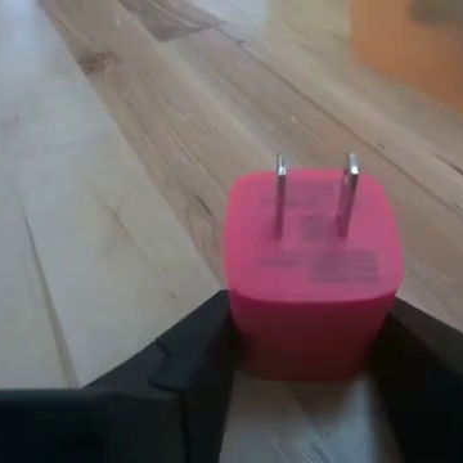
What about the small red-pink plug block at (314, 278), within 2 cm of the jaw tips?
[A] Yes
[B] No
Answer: [B]
